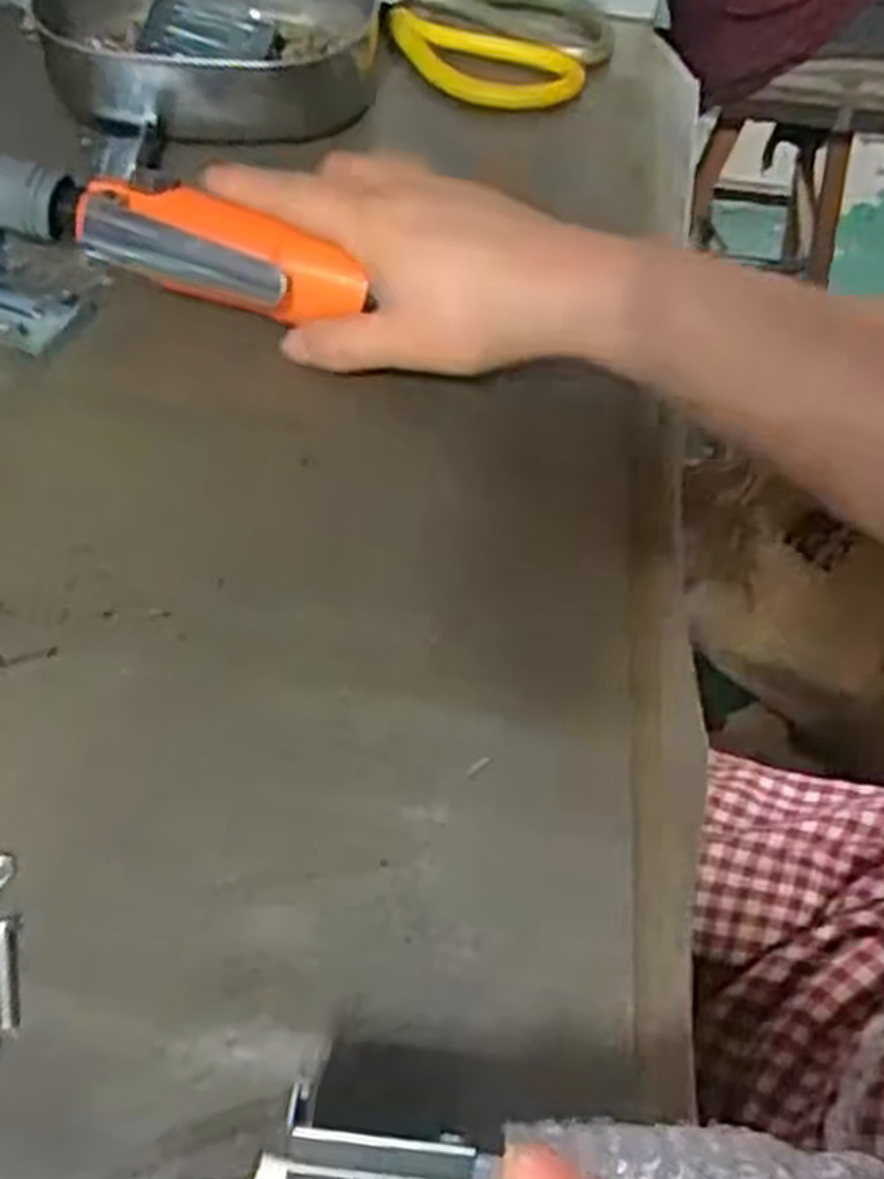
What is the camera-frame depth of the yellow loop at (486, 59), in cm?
55.0
